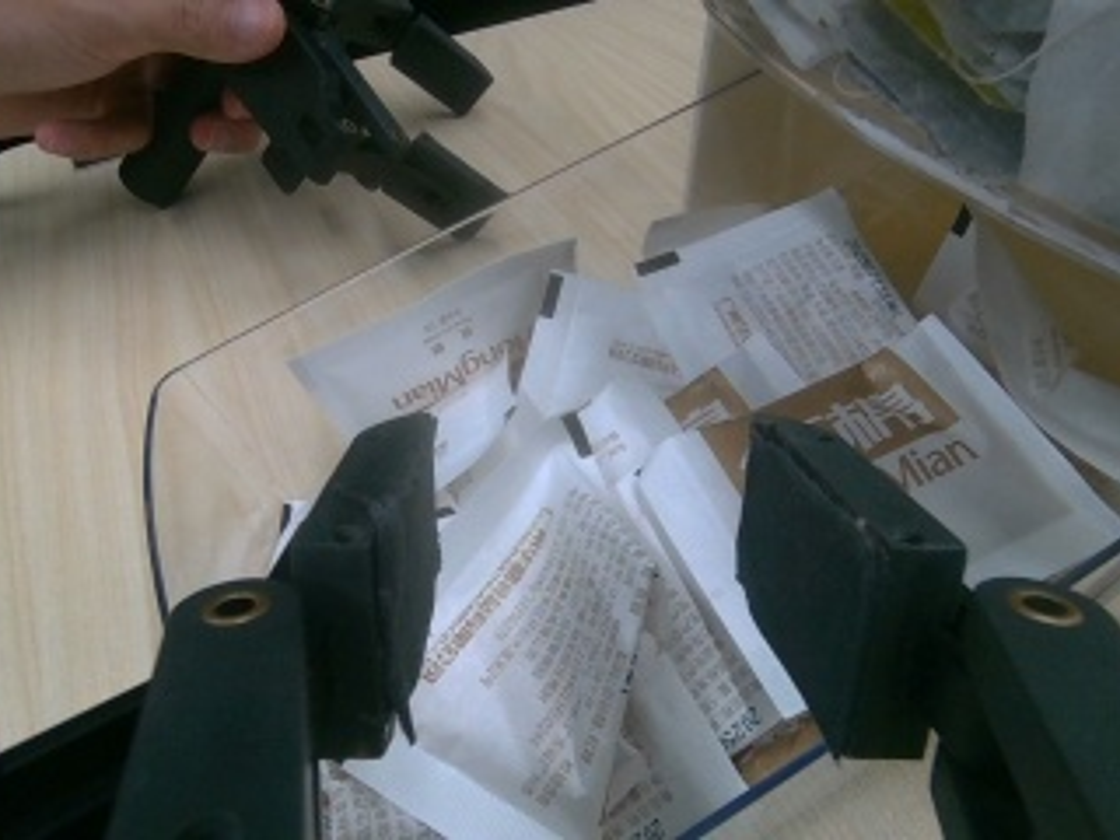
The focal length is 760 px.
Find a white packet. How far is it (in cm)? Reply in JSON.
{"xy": [782, 278], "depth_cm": 16.1}
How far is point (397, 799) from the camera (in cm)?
10.8
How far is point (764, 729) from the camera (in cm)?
11.8
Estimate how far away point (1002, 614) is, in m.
0.063
